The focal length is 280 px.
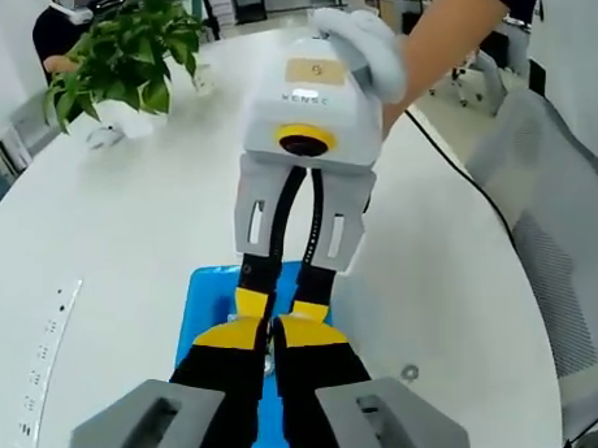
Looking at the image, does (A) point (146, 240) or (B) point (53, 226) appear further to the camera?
(B) point (53, 226)

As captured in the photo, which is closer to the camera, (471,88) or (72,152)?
(72,152)

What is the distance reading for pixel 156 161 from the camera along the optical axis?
46.8cm

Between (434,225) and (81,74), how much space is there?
658mm

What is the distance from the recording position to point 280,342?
0.308ft

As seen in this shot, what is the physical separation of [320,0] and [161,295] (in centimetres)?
669.4

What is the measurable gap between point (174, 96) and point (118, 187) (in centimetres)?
43.5

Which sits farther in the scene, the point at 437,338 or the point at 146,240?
the point at 146,240

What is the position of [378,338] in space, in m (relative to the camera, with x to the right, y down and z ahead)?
(0.076, 0.108, 0.235)

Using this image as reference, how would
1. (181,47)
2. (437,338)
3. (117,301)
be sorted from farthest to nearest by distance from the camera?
(181,47)
(117,301)
(437,338)

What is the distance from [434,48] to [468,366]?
29.1cm

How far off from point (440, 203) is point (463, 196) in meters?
0.043

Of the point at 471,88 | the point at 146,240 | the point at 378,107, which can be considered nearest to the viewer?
the point at 378,107

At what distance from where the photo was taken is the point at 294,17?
4.842m

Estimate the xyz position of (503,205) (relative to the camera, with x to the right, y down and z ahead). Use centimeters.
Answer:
(31.1, -1.7, 33.0)

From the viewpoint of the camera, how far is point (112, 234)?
347 millimetres

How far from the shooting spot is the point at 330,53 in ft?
0.362

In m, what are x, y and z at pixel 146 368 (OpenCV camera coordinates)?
(-0.147, 0.152, 0.219)

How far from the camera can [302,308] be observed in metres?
0.161

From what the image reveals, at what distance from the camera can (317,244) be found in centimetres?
16.5

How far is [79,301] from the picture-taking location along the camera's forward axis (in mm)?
267

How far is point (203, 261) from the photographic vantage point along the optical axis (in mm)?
309

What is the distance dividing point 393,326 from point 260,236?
0.164 m
